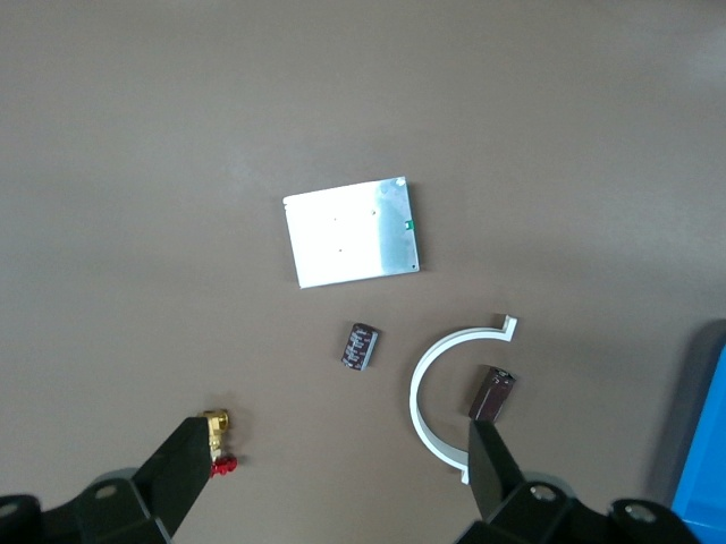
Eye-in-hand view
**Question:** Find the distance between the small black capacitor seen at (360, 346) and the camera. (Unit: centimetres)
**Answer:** The camera is 48.7 cm from the small black capacitor seen at (360, 346).

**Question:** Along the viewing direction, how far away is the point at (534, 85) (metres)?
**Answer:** The depth is 0.455 m.

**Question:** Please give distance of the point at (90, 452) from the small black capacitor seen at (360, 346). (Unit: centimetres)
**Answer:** Somewhere around 40.4 cm.

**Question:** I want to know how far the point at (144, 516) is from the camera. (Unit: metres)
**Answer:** About 0.091 m from the camera.

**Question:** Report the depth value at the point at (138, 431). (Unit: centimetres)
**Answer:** The point at (138, 431) sits about 56.7 cm away.

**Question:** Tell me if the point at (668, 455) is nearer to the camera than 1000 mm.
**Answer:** Yes.

